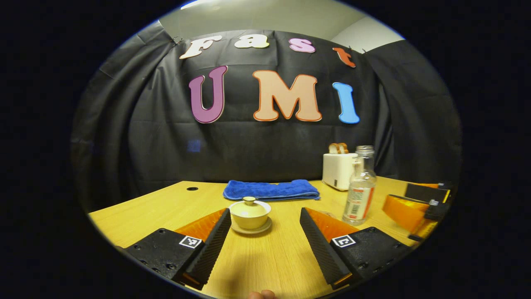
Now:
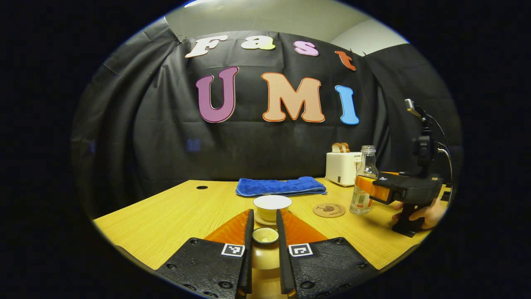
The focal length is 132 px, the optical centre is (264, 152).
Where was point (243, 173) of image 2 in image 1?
[236, 174]
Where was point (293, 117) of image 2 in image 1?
[287, 116]
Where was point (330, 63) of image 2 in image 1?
[327, 60]
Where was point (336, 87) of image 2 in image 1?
[333, 84]
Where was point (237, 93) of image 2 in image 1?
[227, 92]
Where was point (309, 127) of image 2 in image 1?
[304, 126]
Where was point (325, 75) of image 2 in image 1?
[322, 72]
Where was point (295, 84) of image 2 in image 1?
[289, 81]
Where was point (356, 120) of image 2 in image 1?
[356, 119]
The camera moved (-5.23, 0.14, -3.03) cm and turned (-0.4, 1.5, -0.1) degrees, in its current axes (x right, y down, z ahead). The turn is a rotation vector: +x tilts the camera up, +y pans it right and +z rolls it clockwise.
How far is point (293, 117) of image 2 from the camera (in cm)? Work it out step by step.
Match in image 1: (287, 116)
Lens distortion: too large to triangulate
Estimated depth: about 60.9 cm
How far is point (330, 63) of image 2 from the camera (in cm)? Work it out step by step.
Match in image 1: (327, 60)
Lens distortion: too large to triangulate
Estimated depth: about 61.5 cm
